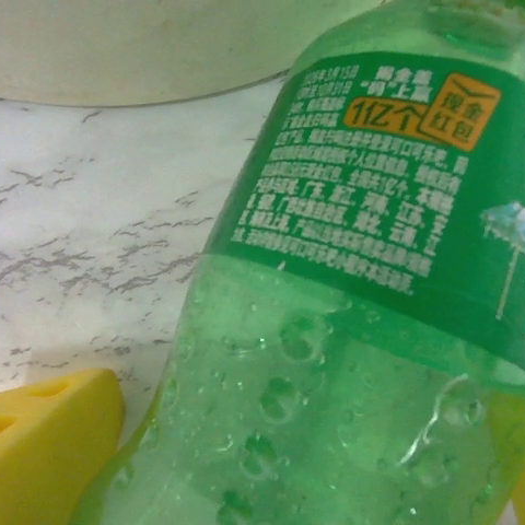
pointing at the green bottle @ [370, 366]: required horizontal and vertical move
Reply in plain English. In the plane normal to the approach direction, the tool must move to align with the green bottle @ [370, 366] by 0.8 cm to the right and 3.5 cm up.
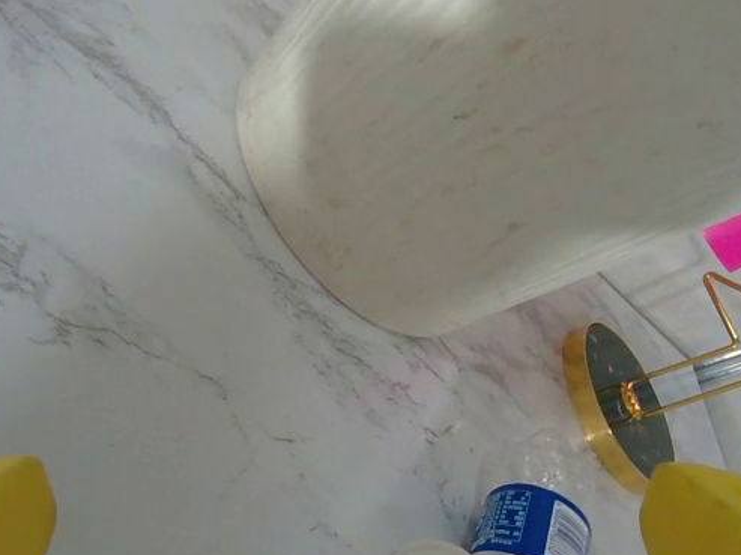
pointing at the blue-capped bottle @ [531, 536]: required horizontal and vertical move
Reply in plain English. In the plane normal to the approach direction, the tool must move to align with the blue-capped bottle @ [531, 536] by 8.8 cm to the right and 16.0 cm down.
